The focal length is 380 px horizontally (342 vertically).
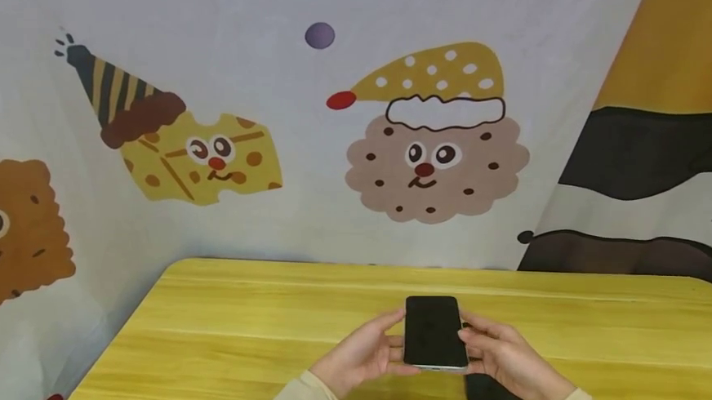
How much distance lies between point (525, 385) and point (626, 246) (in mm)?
453

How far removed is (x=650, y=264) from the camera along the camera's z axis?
724 millimetres

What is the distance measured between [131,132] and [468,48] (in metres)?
0.521

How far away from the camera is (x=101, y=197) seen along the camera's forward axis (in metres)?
0.574

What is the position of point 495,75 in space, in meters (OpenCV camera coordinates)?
(0.177, -0.174, 0.521)

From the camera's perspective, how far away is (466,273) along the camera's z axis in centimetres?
73.8

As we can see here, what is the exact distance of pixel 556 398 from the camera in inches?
14.69

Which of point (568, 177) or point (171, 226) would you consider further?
point (171, 226)

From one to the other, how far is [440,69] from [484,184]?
0.212 metres

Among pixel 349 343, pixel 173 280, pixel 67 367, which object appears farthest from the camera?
pixel 173 280

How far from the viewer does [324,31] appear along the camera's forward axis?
0.500 meters

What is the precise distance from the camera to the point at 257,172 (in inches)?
25.78

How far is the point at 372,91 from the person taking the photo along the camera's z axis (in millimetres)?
540

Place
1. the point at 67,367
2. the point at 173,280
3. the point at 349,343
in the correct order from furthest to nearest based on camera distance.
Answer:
the point at 173,280 → the point at 67,367 → the point at 349,343

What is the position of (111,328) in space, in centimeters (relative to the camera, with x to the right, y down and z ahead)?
(-41.9, 24.1, 61.1)

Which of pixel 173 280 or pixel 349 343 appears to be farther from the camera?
pixel 173 280

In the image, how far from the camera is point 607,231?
2.213 feet

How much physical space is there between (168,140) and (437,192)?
455 mm

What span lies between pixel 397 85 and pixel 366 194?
0.650 feet

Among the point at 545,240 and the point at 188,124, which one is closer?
the point at 188,124

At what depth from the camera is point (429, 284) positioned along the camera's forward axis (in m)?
0.702

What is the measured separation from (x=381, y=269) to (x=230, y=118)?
40.9 cm

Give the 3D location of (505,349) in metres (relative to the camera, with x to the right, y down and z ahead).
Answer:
(0.157, 0.174, 0.396)
